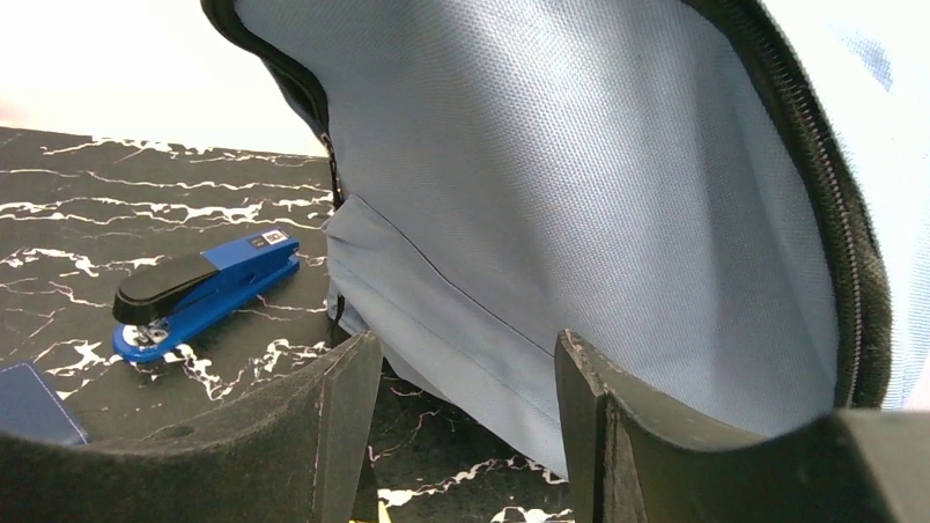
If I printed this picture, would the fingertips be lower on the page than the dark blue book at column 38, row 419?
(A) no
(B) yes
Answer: A
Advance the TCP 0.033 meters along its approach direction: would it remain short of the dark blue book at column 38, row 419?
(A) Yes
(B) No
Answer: A
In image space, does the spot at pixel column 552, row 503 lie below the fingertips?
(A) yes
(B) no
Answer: A
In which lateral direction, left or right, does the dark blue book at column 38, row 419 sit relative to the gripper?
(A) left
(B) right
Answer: A
